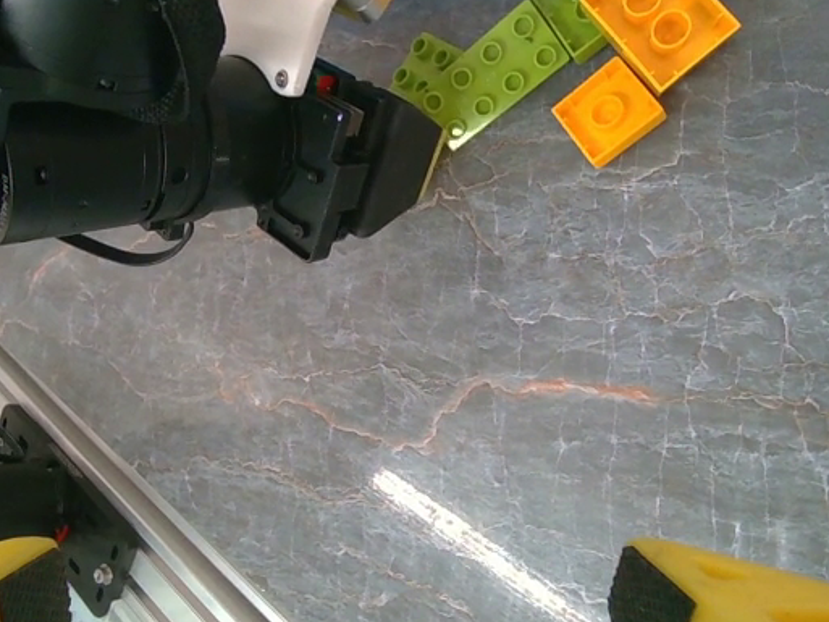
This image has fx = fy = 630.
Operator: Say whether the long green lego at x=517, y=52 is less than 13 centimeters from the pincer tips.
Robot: no
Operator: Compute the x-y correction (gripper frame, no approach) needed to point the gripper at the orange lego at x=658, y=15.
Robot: 11.9 centimeters right, 7.6 centimeters up
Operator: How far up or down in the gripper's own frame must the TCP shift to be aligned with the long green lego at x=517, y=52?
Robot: 6.1 centimeters up
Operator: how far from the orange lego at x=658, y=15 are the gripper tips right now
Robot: about 23.7 centimeters
